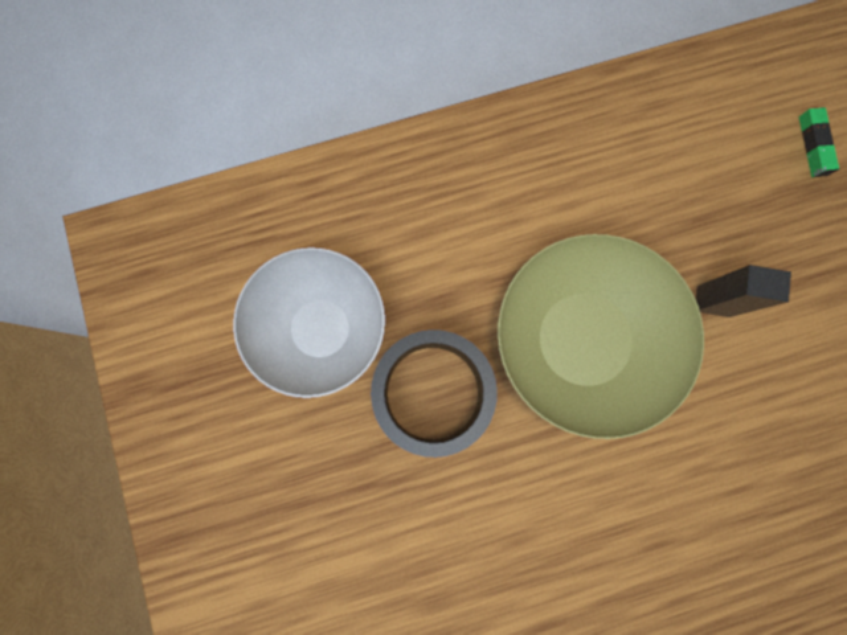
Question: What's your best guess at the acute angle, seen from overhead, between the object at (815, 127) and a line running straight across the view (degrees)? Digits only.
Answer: 84

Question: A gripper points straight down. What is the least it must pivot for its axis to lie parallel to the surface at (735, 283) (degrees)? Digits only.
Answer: 0

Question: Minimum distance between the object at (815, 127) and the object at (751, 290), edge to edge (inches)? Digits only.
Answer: 5

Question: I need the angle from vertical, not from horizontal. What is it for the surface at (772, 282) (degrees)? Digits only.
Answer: 90

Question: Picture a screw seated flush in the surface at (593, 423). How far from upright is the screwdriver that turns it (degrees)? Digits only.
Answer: 48

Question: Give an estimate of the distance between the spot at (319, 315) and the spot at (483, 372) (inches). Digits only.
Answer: 6

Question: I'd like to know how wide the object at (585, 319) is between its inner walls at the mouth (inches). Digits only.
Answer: 6

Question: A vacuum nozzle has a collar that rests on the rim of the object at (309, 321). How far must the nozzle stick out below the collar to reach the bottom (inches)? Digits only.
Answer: 2

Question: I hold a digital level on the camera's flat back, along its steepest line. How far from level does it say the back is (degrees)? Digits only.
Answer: 8

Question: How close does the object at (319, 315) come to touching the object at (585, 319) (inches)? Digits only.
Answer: 4

